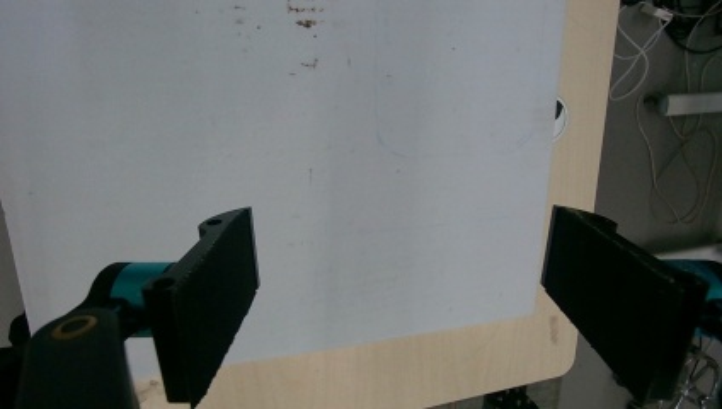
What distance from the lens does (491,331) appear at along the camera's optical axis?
459mm

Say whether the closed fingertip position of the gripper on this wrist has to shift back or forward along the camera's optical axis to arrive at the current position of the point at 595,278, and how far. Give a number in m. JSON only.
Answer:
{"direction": "back", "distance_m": 0.024}

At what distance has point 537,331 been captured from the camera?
47.9 cm

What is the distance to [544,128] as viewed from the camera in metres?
0.395

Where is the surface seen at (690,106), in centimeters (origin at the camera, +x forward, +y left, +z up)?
(127.2, -114.7, 34.3)

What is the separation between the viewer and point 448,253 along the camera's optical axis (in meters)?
0.396

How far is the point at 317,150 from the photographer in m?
0.333

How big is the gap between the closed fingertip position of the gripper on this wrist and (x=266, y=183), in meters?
0.236

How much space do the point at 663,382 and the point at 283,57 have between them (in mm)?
310

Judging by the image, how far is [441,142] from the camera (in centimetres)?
36.5

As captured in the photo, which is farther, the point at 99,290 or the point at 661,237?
the point at 661,237

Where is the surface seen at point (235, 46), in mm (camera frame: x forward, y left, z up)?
(297, 100, 128)

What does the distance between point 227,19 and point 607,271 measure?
0.309 meters

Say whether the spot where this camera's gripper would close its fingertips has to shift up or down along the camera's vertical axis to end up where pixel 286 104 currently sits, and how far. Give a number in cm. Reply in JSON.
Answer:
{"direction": "up", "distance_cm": 9.5}

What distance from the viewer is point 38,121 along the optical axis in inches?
10.79

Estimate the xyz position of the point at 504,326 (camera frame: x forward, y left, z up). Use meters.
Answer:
(0.463, -0.183, -0.152)

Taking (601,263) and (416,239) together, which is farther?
(416,239)

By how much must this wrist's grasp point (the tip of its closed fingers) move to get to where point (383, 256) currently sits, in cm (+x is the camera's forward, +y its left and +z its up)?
(26.3, -1.6, -4.3)

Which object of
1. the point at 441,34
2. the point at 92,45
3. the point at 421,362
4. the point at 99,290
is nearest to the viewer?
the point at 99,290

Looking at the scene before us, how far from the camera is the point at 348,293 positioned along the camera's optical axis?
37.4 centimetres

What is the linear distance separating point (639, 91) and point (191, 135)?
1.522m

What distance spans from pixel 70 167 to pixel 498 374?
0.513 meters

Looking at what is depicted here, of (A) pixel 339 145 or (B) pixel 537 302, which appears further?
(B) pixel 537 302

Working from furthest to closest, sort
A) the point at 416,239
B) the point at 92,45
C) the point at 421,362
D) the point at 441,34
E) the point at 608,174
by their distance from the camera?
1. the point at 608,174
2. the point at 421,362
3. the point at 416,239
4. the point at 441,34
5. the point at 92,45

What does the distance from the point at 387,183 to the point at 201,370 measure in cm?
29.7

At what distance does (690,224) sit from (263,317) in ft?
6.012

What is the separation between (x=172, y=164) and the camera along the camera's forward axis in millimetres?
304
